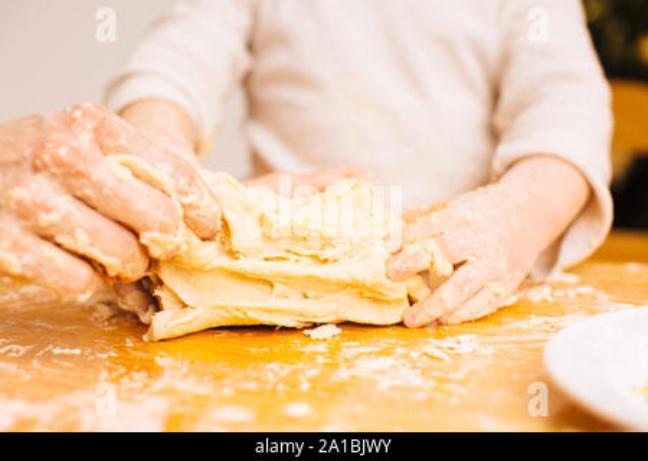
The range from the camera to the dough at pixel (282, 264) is 24.1 in.
